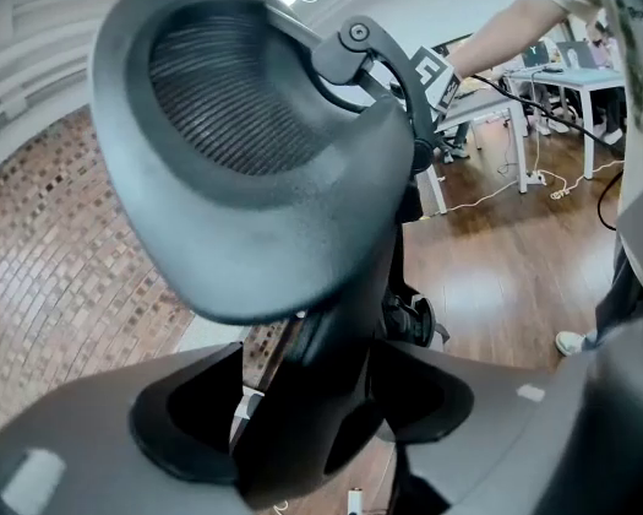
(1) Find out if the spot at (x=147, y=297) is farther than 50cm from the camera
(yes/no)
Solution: yes
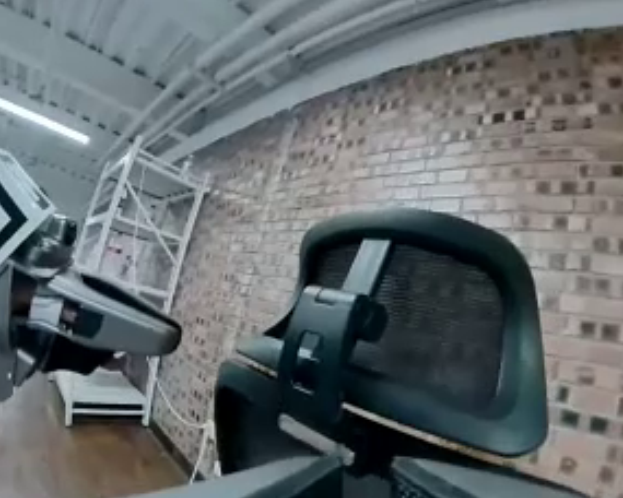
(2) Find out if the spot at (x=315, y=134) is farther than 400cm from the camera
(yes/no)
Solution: no
